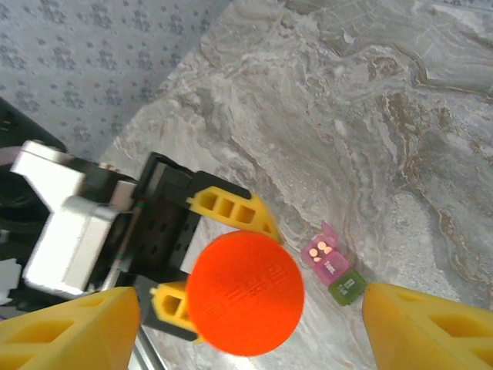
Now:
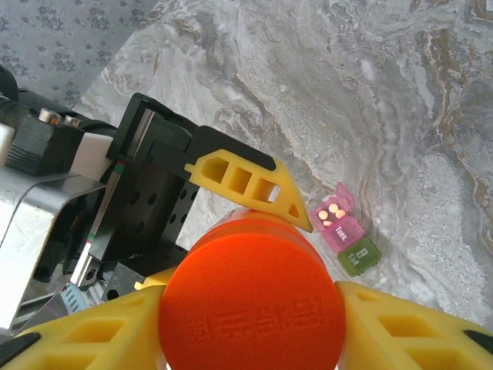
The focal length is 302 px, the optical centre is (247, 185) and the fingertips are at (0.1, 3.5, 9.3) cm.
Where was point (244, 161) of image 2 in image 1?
[228, 193]
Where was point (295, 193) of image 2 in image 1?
[267, 215]
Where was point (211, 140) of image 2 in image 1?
[205, 180]
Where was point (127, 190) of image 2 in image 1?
[146, 219]
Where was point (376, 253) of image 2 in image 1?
[362, 283]
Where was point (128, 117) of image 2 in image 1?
[146, 168]
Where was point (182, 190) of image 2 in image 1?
[185, 223]
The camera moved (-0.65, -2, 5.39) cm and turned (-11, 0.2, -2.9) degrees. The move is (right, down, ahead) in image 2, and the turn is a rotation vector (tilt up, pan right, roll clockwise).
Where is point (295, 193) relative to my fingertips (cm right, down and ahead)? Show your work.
Same point in image 1: (267, 215)
Lens distortion: small
With the camera's turn undone = (267, 215) rotated by (11, -0.2, 2.9) degrees = (266, 158)
Disparity in y = 158 - 193 = -35 px
Pixels from centre = 158 - 185 = -27 px
Depth = (focal length * move down - pixels from centre * move ahead) / disparity = (302 * (-2) - (-27) * 5.39) / (-35) = (-604 - (-145.53)) / (-35) = -458.47 / (-35) = 13.1 cm
Right of the camera = (x - centre x) * depth / focal length = (295 - 247) * 13.1 / 302 = 2.1 cm
Down from the camera = (y - centre y) * depth / focal length = (193 - 185) * 13.1 / 302 = 0.3 cm
Offset = (right, down, depth) - fingertips = (2.1, 0.3, 13.1) - (0.1, 3.5, 9.3) = (2.0, -3.2, 3.8) cm
Is that point where the fingertips would close? no
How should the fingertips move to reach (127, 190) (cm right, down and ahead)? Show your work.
Same point in image 1: (146, 219)
Lens distortion: small
With the camera's turn undone = (146, 219) rotated by (11, -0.2, 2.9) degrees = (145, 156)
Disparity in y = 156 - 190 = -34 px
Pixels from centre = 156 - 185 = -29 px
Depth = (focal length * move down - pixels from centre * move ahead) / disparity = (302 * (-2) - (-29) * 5.39) / (-34) = (-604 - (-156.31)) / (-34) = -447.69 / (-34) = 13.2 cm
Right of the camera = (x - centre x) * depth / focal length = (127 - 247) * 13.2 / 302 = -5.2 cm
Down from the camera = (y - centre y) * depth / focal length = (190 - 185) * 13.2 / 302 = 0.2 cm
Offset = (right, down, depth) - fingertips = (-5.2, 0.2, 13.2) - (0.1, 3.5, 9.3) = (-5.3, -3.3, 3.9) cm
Is that point where the fingertips would close? no
